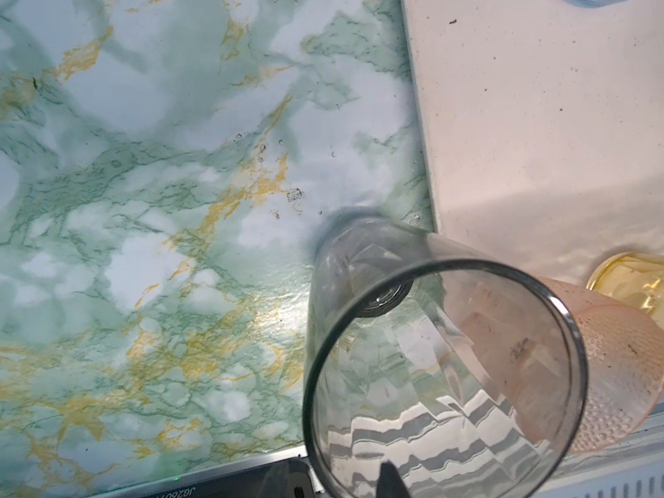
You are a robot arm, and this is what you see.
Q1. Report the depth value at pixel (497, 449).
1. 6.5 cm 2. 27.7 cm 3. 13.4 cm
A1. 3

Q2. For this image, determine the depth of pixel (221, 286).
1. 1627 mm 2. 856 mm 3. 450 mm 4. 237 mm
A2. 4

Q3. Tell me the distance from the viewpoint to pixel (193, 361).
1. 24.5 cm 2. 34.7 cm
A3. 1

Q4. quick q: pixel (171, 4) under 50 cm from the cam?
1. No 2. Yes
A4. 2

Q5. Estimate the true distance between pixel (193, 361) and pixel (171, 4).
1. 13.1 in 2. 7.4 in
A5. 2

